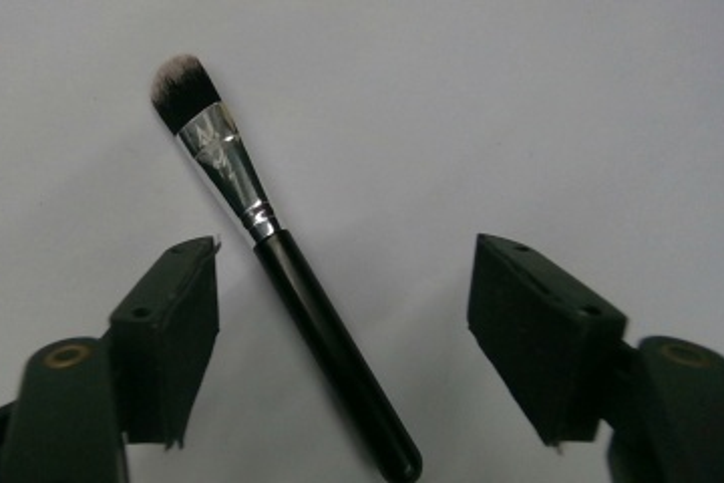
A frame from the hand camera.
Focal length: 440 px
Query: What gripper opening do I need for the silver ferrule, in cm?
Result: 1.4 cm
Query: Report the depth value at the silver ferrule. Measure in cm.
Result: 13.7 cm
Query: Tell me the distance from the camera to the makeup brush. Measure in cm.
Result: 13.9 cm
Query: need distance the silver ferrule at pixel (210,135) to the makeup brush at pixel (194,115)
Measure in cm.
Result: 0.9 cm
